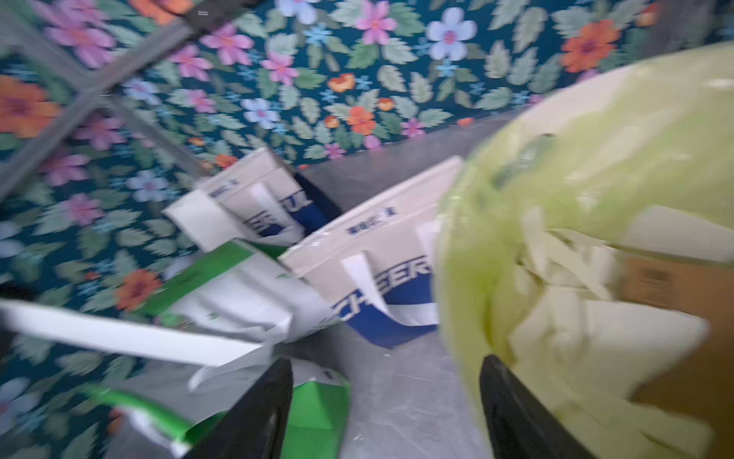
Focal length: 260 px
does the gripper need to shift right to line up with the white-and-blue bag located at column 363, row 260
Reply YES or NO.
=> NO
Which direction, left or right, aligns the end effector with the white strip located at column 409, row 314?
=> right
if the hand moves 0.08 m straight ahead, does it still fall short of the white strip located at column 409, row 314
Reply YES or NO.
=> YES
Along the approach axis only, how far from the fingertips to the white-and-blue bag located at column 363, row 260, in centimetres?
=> 16.2 cm
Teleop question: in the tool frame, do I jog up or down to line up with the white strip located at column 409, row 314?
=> down
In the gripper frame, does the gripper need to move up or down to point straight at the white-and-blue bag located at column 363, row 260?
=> down
